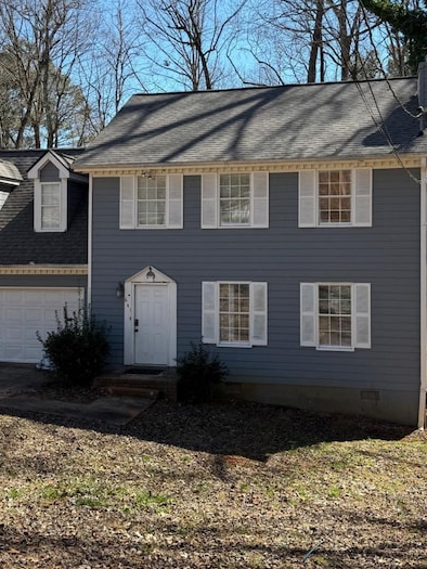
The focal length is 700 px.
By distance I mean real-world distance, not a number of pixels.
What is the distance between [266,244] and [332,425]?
3905mm

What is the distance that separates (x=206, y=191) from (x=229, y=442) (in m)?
5.70

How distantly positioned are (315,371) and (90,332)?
15.7 ft

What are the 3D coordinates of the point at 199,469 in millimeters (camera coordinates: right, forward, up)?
(-198, 10139, -2618)

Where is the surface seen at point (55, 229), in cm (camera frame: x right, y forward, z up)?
(-391, 1724, 137)

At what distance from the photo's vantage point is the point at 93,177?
1571 cm

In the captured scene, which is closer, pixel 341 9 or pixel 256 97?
pixel 256 97

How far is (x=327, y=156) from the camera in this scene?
14.3 metres

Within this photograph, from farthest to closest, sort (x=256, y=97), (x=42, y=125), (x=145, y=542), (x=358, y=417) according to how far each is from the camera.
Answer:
(x=42, y=125)
(x=256, y=97)
(x=358, y=417)
(x=145, y=542)

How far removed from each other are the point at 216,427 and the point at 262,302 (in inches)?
125

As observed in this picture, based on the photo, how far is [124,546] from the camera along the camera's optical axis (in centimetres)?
676

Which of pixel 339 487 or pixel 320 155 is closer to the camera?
pixel 339 487

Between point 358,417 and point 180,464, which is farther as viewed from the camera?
point 358,417

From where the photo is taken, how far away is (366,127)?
15.1 metres

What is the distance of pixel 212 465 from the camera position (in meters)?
10.4

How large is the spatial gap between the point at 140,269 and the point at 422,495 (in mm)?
7862

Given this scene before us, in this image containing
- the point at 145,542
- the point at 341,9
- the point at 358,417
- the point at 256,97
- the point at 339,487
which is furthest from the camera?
the point at 341,9

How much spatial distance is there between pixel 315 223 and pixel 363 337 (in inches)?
98.8

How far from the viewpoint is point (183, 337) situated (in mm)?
15326

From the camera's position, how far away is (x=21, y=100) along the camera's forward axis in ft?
105

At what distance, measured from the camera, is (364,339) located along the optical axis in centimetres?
1442

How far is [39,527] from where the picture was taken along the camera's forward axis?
7.05 m

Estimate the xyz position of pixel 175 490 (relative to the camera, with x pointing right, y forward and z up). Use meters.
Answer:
(-0.49, 8.98, -2.58)
